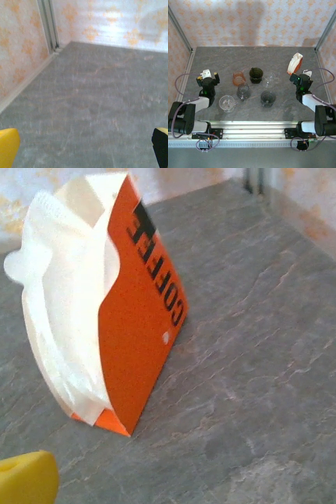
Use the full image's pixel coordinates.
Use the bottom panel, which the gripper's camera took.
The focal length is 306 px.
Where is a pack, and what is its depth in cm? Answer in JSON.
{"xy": [140, 316], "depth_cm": 21.2}
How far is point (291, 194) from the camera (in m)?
0.435
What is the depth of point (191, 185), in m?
0.454
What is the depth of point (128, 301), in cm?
19.8
